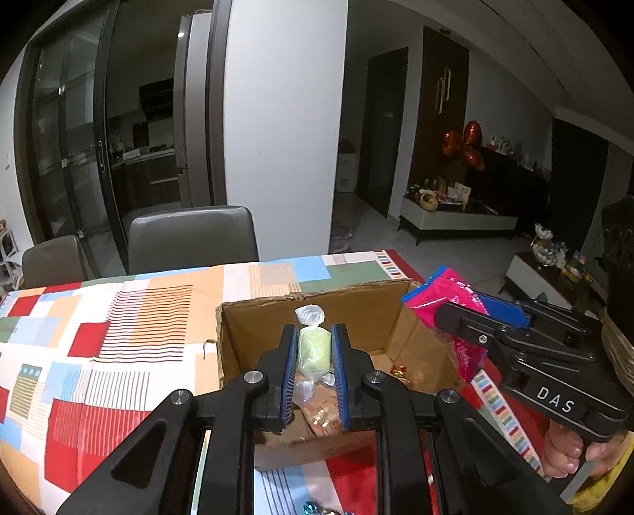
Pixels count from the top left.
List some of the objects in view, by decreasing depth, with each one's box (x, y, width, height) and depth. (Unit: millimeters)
- red foil balloon: [441, 130, 22, 26], 1935 mm
- red foil balloon: [462, 120, 21, 26], 1925 mm
- red foil balloon: [463, 145, 22, 26], 1875 mm
- black leather chair: [129, 206, 130, 68], 566 mm
- cardboard box: [217, 280, 245, 190], 308 mm
- clear plastic packet: [300, 383, 42, 53], 264 mm

